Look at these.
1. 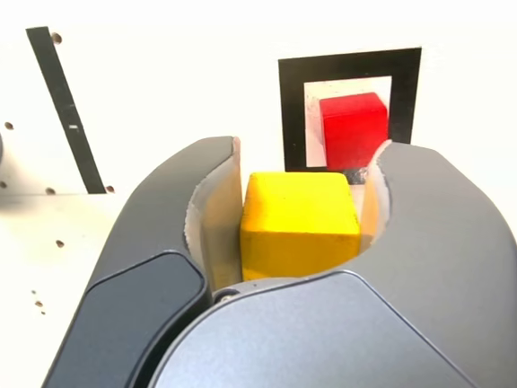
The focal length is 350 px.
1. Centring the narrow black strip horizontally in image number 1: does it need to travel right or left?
right
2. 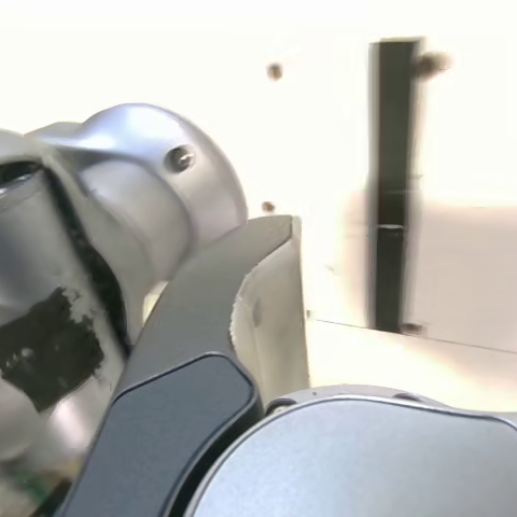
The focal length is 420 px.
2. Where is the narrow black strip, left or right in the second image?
right
